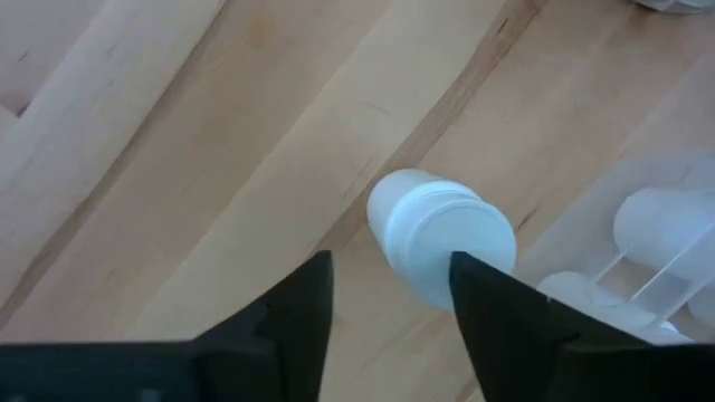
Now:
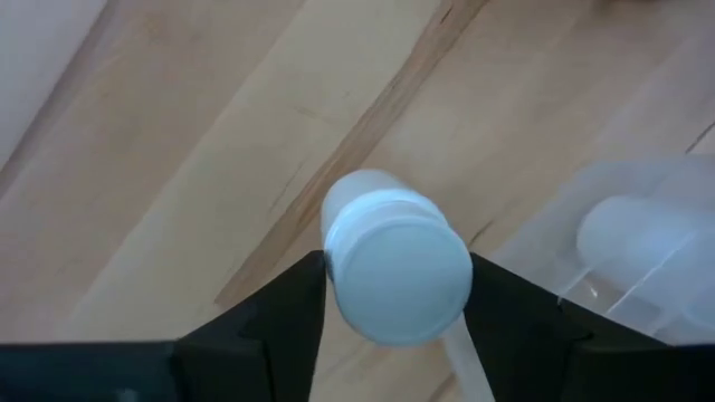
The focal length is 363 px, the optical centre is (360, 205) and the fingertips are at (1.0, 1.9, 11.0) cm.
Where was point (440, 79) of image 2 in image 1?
[496, 83]
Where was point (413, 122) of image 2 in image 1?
[470, 120]
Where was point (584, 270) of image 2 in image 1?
[620, 255]
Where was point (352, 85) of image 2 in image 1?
[420, 85]
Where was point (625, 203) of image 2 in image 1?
[657, 193]
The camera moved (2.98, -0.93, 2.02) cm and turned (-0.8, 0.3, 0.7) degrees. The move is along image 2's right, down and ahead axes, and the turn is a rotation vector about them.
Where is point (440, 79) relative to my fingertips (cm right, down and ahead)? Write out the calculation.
Same point in image 1: (496, 83)
Lens distortion: small
With the camera's turn undone = (496, 83) rotated by (0.8, -0.3, -0.7) degrees = (493, 76)
Parallax in x = 493 − 440 = 53 px
Pixels from centre = 493 − 360 = 133 px
Depth = (focal length × move right − pixels from centre × move ahead) / parallax = (363 × 2.98 − 133 × 2.02) / 53 = (1081.74 − 268.66) / 53 = 813.08 / 53 = 15.3 cm
Right of the camera = (x − centre x) × depth / focal length = (440 − 360) × 15.3 / 363 = 3.4 cm
Down from the camera = (y − centre y) × depth / focal length = (79 − 205) × 15.3 / 363 = -5.3 cm
Offset = (right, down, depth) − fingertips = (3.4, -5.3, 15.3) − (1.0, 1.9, 11.0) = (2.4, -7.2, 4.3) cm
Is that point where the fingertips would close? no
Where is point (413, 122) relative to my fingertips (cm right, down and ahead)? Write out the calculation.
Same point in image 1: (470, 120)
Lens distortion: small
With the camera's turn undone = (470, 120) rotated by (0.8, -0.3, -0.7) degrees = (467, 113)
Parallax in x = 467 − 413 = 54 px
Pixels from centre = 467 − 360 = 107 px
Depth = (focal length × move right − pixels from centre × move ahead) / parallax = (363 × 2.98 − 107 × 2.02) / 54 = (1081.74 − 216.14) / 54 = 865.6 / 54 = 16.0 cm
Right of the camera = (x − centre x) × depth / focal length = (413 − 360) × 16.0 / 363 = 2.3 cm
Down from the camera = (y − centre y) × depth / focal length = (122 − 205) × 16.0 / 363 = -3.7 cm
Offset = (right, down, depth) − fingertips = (2.3, -3.7, 16.0) − (1.0, 1.9, 11.0) = (1.3, -5.6, 5.0) cm
Is that point where the fingertips would close? no
